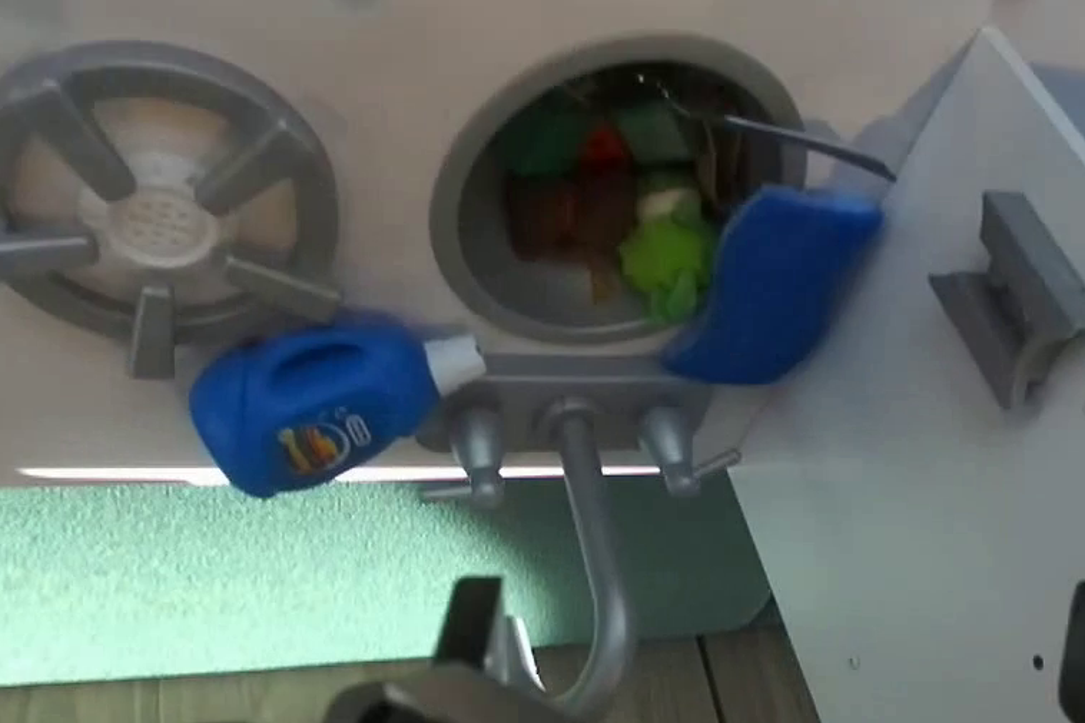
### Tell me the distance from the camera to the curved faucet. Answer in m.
0.469 m

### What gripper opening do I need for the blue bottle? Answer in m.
0.059 m

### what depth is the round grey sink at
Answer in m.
0.409 m

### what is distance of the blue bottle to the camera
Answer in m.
0.418 m

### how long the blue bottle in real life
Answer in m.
0.119 m

